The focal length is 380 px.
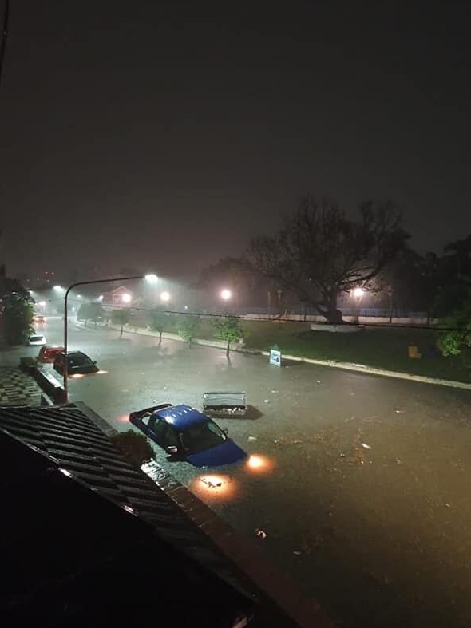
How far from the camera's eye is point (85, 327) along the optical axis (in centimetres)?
5788

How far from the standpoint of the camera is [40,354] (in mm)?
26282

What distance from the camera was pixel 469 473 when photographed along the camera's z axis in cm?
1026

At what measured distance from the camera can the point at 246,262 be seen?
1501 inches

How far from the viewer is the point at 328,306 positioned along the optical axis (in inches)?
1397

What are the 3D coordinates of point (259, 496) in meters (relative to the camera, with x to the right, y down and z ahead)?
(0.56, 4.35, 9.03)

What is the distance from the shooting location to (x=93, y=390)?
1899 cm

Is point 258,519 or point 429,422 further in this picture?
point 429,422

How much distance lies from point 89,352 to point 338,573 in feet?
94.2

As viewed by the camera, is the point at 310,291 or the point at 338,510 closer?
the point at 338,510

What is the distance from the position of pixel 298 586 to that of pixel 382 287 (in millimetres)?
40487

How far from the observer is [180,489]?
7651mm

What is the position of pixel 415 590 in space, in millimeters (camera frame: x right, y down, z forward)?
(2920, 4480, 6155)

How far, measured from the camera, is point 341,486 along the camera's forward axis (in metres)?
9.55

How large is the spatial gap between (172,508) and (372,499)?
7.36 m

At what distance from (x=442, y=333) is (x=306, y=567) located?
540 inches

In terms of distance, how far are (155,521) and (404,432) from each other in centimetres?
1291

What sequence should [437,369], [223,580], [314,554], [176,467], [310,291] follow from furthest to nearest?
[310,291] > [437,369] > [176,467] > [314,554] > [223,580]

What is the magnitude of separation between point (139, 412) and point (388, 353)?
1948cm

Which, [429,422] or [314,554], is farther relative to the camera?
[429,422]

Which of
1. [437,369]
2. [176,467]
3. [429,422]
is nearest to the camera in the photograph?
[176,467]

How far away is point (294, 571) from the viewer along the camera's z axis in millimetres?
6550

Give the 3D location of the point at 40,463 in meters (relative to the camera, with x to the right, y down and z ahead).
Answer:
(-1.23, 0.94, 2.40)
